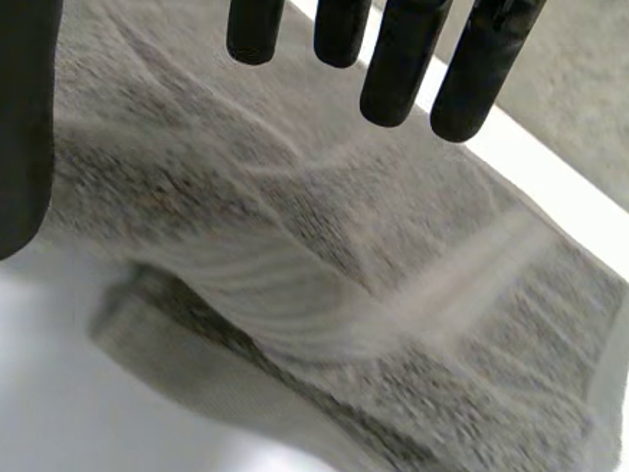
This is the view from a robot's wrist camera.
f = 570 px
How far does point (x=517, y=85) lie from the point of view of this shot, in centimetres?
65 cm

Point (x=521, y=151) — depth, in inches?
23 in

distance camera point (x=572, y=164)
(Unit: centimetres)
64 cm

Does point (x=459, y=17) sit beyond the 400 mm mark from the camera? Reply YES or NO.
YES

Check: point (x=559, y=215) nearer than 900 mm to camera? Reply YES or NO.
YES

